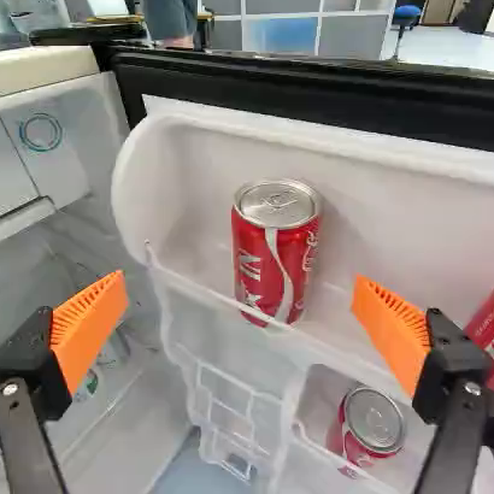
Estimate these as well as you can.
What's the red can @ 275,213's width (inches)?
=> 2.0 inches.
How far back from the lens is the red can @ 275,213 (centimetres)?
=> 17.5 centimetres.
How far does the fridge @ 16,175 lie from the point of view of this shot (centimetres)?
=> 29.1 centimetres.
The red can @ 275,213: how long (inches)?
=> 3.8 inches.
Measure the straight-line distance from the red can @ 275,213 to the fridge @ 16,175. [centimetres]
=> 27.7 centimetres.
